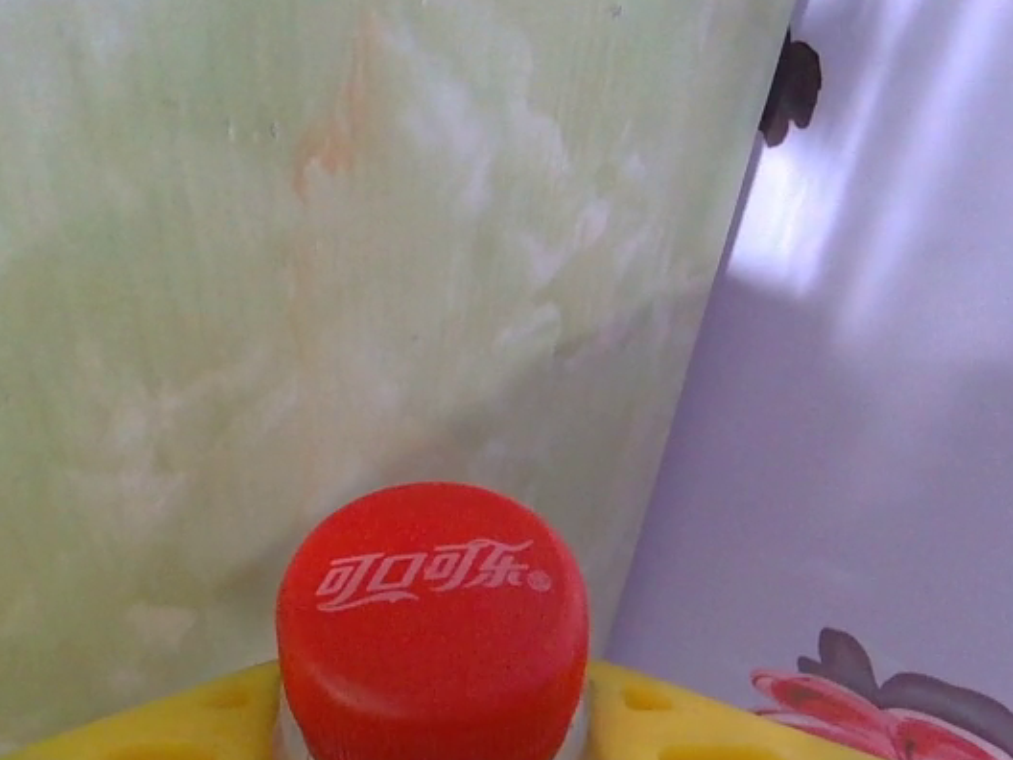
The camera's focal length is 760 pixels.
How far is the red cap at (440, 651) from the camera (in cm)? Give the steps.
Actual size ~ 2.9 cm
Edge pixels: (279, 651), (586, 651)
Size in the image = 586 - 279 = 307 px
Distance = focal length * actual size / size in the image = 760 * 2.9 / 307 = 7.2 cm
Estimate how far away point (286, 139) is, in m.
0.071
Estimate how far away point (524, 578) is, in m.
0.075
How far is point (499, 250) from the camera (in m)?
0.108
